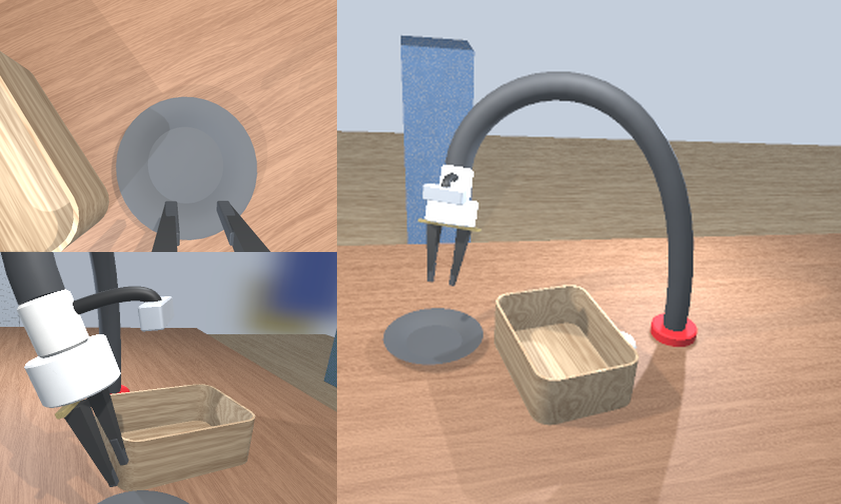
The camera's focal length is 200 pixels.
Operator: Is the plate near (185, 165) at a shallower depth than point (317, 2)? Reply YES or NO.
Robot: YES
Operator: How far from the camera would you say point (80, 90) is?
Robot: 285 millimetres
Operator: Point (80, 90) from point (277, 220), distance?
Robot: 306 millimetres
Operator: Determine whether point (23, 186) is positioned at a distance of less than 470 millimetres from the camera. Reply YES or NO.
Robot: YES
Operator: What is the true 3D distance from the plate near (185, 165) to point (317, 2)?
Robot: 314 millimetres
